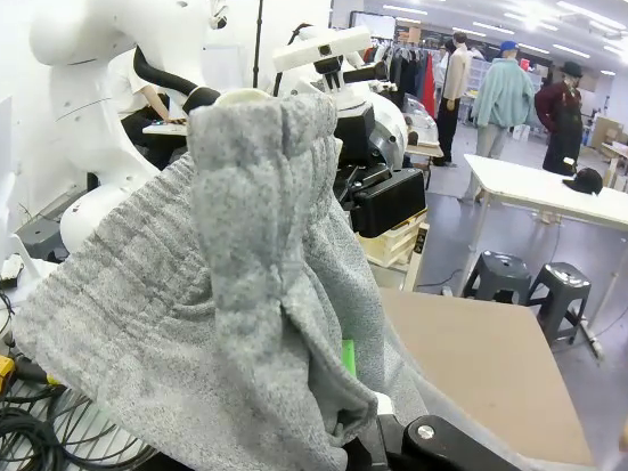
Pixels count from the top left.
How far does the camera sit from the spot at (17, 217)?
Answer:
2.42 m
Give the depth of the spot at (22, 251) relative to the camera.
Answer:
0.85 m
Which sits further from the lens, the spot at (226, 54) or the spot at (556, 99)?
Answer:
The spot at (556, 99)
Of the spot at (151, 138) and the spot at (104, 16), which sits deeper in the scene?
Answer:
The spot at (151, 138)
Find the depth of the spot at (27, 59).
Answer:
2.17 m
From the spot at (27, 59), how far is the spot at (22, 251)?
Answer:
2.20 m
